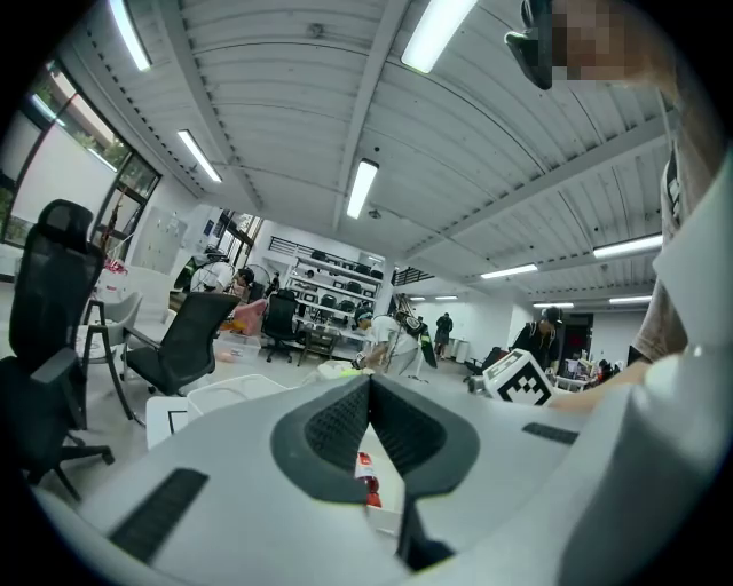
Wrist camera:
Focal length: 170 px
Depth estimate for the spot at pixel (491, 361), please. Use meters.

Roughly 3.74 meters from the viewpoint.

How far back from the lens is the spot at pixel (236, 351)? Use meters.

About 1.77 meters from the camera.

What's the range from the camera to the spot at pixel (489, 282)? Use meters.

Close to 4.41 meters.

For this image, determine the depth of the spot at pixel (309, 163). Use meters.

2.03 meters from the camera.

Depth to the spot at pixel (346, 173), please. Use meters.

1.89 meters, roughly.

